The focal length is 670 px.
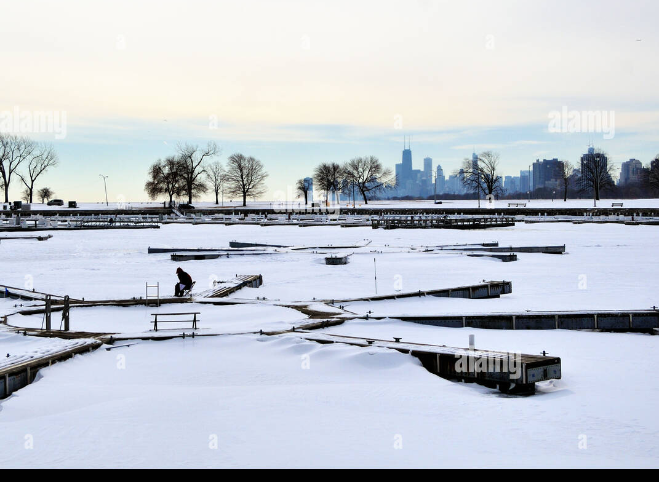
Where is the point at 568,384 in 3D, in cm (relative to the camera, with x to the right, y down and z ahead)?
(435, 262, 1242)

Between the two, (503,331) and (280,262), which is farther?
(280,262)

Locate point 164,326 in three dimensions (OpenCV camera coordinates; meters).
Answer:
(-4.10, 2.13, 16.54)

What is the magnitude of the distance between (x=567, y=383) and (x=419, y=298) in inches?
345

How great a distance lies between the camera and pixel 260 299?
65.9 ft

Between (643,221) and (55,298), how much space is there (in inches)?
2254

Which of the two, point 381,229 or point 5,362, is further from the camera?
point 381,229

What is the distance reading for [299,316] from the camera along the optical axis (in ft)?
57.2

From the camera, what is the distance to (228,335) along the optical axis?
1503 cm

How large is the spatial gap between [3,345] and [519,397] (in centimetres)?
1091

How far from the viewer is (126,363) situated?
13264 mm

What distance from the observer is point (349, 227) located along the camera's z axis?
64842 millimetres

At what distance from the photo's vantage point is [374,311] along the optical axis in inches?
746

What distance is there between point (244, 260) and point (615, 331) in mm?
19677

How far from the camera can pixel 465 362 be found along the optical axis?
41.9 ft

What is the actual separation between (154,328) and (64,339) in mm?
2020

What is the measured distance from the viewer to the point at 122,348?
14.2 m

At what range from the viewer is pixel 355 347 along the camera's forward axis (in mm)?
13912

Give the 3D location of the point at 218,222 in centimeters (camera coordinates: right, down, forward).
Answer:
(-1268, -206, 7583)
